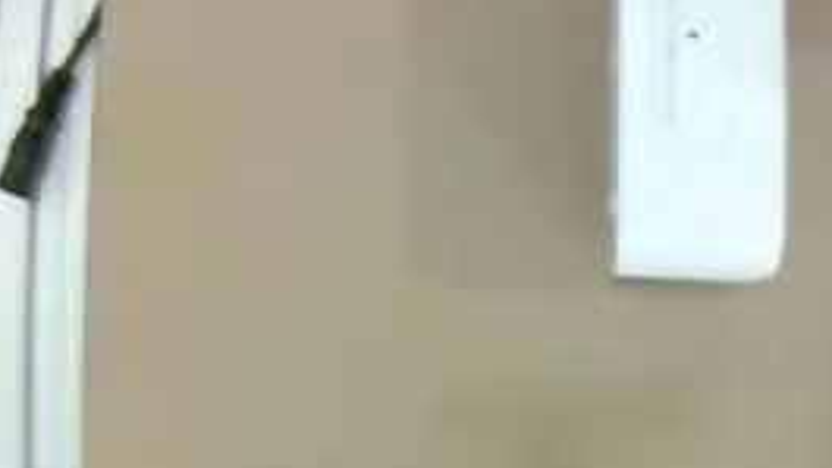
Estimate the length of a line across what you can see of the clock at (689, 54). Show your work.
Physical size ~ 4.9 cm
Edges: (613, 54), (786, 54)
Size in pixels = 786 - 613 = 173 px
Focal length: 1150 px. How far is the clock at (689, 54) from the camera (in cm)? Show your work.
Depth = focal length * physical size / size in pixels = 1150 * 4.9 / 173 = 32.6 cm
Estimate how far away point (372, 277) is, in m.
0.381
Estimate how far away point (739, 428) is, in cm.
38.7
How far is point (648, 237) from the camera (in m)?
0.318
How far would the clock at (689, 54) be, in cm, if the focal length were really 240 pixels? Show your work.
Depth = focal length * physical size / size in pixels = 240 * 4.9 / 173 = 6.8 cm
